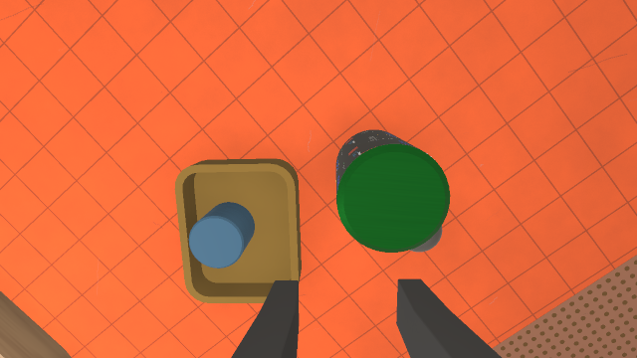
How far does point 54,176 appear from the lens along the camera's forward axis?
34.5 centimetres

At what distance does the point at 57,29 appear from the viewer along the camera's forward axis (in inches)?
12.50

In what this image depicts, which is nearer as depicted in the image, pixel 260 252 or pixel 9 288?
pixel 260 252

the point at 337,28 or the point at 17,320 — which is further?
the point at 17,320

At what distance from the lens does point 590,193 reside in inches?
12.87

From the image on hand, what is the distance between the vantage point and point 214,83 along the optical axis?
321mm

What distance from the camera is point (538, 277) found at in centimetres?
34.5

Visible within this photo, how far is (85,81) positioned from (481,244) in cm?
38.8

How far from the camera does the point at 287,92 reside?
0.320 m

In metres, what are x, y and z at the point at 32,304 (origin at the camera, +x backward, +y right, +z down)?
(-0.374, -0.292, 0.129)

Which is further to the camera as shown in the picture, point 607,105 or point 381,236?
point 607,105

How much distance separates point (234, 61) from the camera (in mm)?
317

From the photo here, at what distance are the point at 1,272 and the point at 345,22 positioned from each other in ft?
1.358

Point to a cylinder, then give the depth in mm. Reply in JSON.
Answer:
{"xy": [222, 235], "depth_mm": 299}

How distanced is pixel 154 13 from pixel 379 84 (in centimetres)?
20.1

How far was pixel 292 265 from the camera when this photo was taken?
0.322m

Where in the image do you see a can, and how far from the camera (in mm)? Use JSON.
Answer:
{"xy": [389, 192], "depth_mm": 210}

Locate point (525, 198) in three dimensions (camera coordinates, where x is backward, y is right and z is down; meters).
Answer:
(-0.330, 0.186, 0.018)

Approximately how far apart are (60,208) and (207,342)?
195 millimetres

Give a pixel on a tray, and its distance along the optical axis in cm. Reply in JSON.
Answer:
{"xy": [266, 237], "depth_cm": 34.5}
